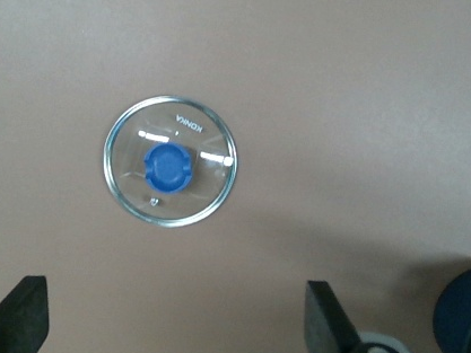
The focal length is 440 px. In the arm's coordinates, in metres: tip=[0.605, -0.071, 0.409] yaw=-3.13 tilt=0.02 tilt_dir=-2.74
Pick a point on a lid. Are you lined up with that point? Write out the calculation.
Lid: at (172, 161)
Where the gripper would land: (190, 168)
Offset right in the picture ~ -0.022 m
Offset up in the picture ~ 0.008 m
Picture right, in the arm's axes = (cos(yaw), sin(yaw)) = (cos(-3.13), sin(-3.13)) = (-1.000, -0.012)
Picture up, in the arm's axes = (-sin(yaw), cos(yaw)) = (0.012, -1.000)
Move = offset right * picture right + offset up * picture up = -0.022 * (-1.000, -0.012) + 0.008 * (0.012, -1.000) = (0.022, -0.008) m
Goal = tip + move = (0.605, -0.071) + (0.022, -0.008) = (0.627, -0.079) m
Distance to move = sqrt(0.022**2 + (-0.008)**2) = 0.023 m
Lined up (within 0.02 m)? 0.023 >= 0.02, so no
